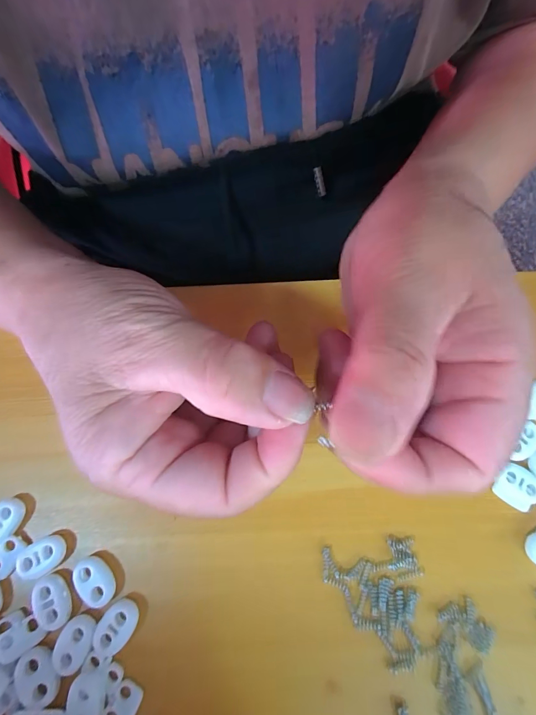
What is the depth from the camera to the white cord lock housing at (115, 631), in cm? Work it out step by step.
Edges: (133, 600), (97, 655)
Actual size parallel to the image plane ≈ 3.0 cm
Apparent size = √((133 − 97)² + (655 − 600)²) = 66 px
Focal length ≈ 340 px
Distance from the camera = focal length × actual size ÷ apparent size = 340 × 3.0 ÷ 66 = 15.5 cm
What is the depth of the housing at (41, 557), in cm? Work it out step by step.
Edges: (15, 571), (66, 545)
Actual size parallel to the image plane ≈ 2.7 cm
Apparent size = √((66 − 15)² + (571 − 545)²) = 57 px
Distance from the camera = focal length × actual size ÷ apparent size = 340 × 2.7 ÷ 57 = 16.1 cm
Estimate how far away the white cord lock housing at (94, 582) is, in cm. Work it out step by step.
Edges: (94, 555), (94, 608)
Actual size parallel to the image plane ≈ 2.5 cm
Apparent size = 608 − 555 = 53 px
Distance from the camera = focal length × actual size ÷ apparent size = 340 × 2.5 ÷ 53 = 16.0 cm
